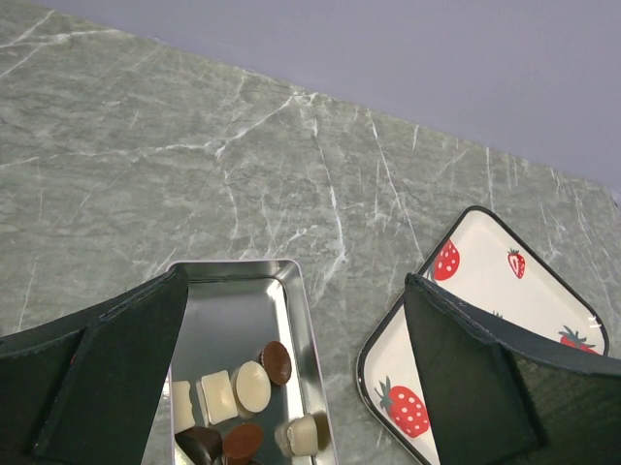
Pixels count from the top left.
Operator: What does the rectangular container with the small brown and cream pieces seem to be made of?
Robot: Shiny silver metal
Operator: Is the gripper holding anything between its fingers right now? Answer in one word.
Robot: No
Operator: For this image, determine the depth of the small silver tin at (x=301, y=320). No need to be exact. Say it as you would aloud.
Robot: thirty-four centimetres
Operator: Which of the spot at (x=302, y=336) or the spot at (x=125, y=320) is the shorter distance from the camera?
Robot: the spot at (x=125, y=320)
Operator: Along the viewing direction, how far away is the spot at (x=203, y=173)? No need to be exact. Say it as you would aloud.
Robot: forty-one centimetres
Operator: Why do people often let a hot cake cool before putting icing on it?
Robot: Because the heat would melt the icing and make it slide off.
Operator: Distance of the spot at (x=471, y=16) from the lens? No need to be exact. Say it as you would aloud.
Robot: forty-six centimetres
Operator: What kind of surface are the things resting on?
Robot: A grey marble-patterned surface
